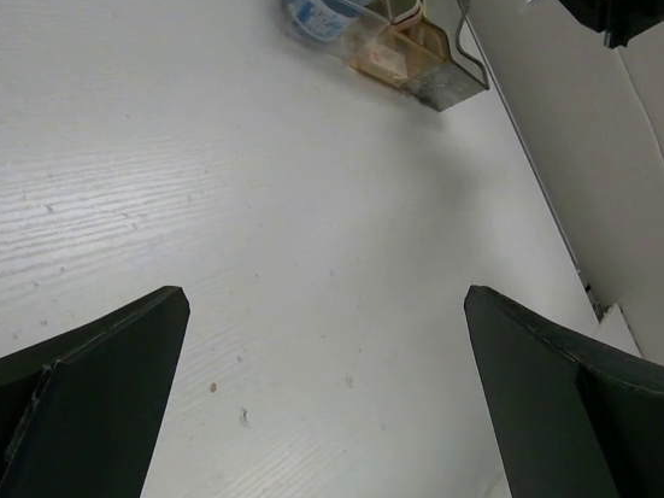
Looking at this photo, what's the depth of the point at (x=333, y=445) (millimetres)? Format: JSON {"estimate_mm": 328}
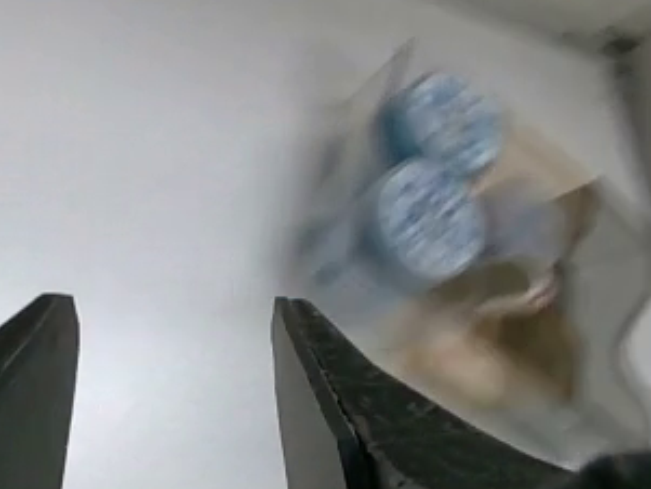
Looking at this photo, what's the depth of the point at (x=567, y=386) (millimetres)? Format: JSON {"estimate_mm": 485}
